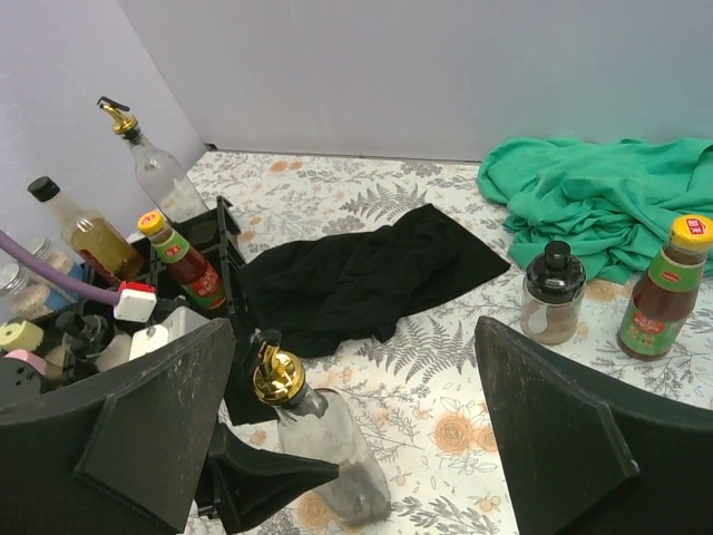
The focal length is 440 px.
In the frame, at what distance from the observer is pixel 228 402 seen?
353 millimetres

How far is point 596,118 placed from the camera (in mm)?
664

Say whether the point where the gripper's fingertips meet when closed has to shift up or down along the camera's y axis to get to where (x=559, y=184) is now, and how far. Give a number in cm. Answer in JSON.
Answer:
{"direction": "up", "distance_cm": 14.3}

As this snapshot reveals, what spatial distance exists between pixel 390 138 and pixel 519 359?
0.79 m

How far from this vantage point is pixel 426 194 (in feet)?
2.46

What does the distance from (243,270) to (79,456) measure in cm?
60.4

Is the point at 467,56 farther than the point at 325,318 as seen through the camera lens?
Yes

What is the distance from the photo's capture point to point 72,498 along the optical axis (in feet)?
0.22

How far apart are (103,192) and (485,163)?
74.1 centimetres

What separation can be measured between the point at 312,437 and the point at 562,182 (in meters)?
0.50

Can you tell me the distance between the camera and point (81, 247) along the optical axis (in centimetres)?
64.2

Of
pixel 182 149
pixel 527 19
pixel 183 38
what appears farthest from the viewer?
pixel 182 149

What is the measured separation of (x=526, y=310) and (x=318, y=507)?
1.059 ft

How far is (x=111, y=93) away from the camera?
0.86 metres

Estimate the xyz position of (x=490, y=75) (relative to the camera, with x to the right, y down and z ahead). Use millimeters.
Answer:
(208, -306, 676)

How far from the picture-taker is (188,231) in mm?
768

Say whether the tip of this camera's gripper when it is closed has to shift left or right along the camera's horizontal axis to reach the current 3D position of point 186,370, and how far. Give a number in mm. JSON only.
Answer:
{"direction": "left", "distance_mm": 41}

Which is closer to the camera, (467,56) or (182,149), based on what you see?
(467,56)

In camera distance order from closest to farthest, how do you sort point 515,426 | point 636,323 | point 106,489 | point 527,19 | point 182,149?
point 106,489
point 515,426
point 636,323
point 527,19
point 182,149

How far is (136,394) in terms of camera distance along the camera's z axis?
0.278 ft

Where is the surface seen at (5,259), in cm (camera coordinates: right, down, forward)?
(-59.7, -2.3, 73.4)

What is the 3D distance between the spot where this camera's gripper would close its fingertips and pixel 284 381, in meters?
0.14

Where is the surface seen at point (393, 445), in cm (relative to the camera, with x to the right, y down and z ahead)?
(4.2, 19.6, 49.5)

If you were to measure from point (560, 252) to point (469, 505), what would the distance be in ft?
0.89

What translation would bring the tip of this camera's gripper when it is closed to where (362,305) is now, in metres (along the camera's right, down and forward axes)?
(0.009, 0.024, 0.413)

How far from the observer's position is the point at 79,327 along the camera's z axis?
0.56 m
